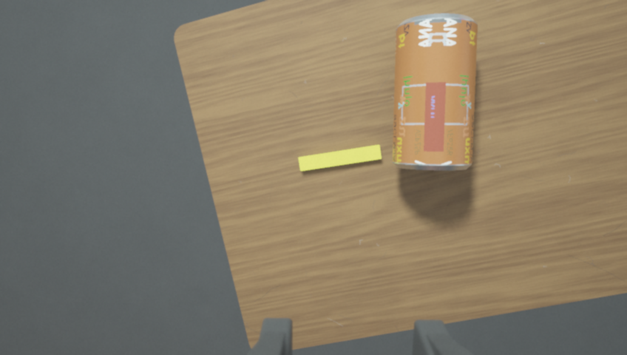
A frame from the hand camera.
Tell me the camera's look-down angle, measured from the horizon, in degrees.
~81 degrees
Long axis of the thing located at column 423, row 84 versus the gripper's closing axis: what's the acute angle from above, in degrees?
~90 degrees
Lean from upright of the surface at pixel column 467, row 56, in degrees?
~49 degrees
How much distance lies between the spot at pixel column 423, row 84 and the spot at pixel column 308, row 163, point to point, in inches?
~5 inches
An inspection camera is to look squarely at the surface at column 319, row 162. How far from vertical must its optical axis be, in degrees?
~0 degrees
